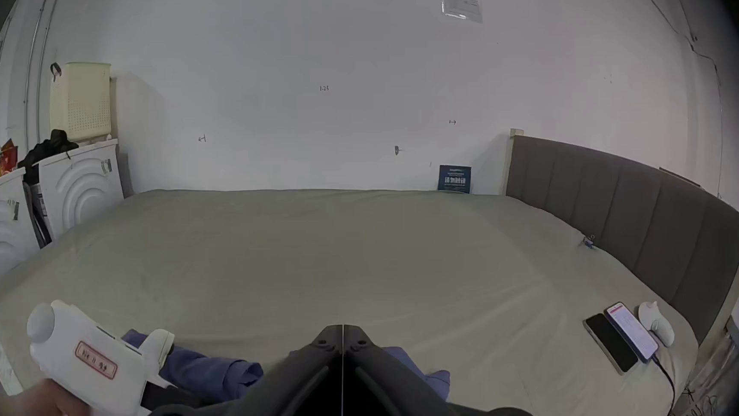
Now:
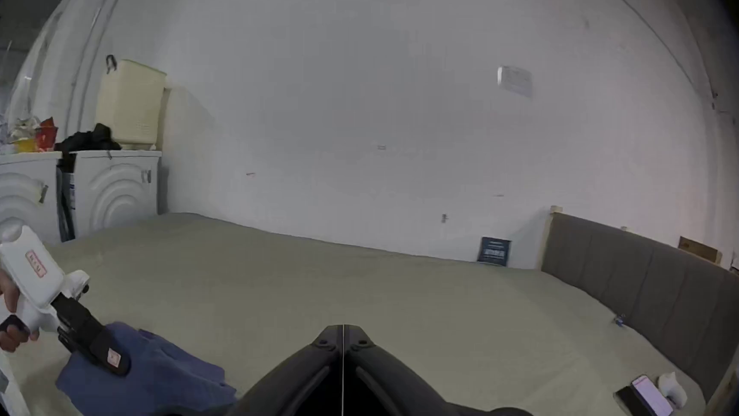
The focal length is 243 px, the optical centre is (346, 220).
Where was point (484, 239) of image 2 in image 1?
[442, 167]
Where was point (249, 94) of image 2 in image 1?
[188, 63]
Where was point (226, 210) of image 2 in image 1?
[186, 179]
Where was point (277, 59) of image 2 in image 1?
[211, 23]
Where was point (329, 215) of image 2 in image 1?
[281, 163]
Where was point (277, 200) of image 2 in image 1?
[230, 158]
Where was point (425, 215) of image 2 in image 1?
[377, 149]
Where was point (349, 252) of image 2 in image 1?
[302, 195]
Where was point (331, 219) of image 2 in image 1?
[284, 167]
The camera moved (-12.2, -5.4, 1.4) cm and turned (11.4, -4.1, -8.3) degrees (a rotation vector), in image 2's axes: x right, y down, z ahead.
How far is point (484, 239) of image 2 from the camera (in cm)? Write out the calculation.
In image 1: (442, 167)
Lens distortion: too large to triangulate
Depth by eye: about 109.6 cm
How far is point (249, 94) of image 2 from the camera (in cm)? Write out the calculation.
In image 1: (188, 63)
Lens distortion: too large to triangulate
Depth by eye: about 111.0 cm
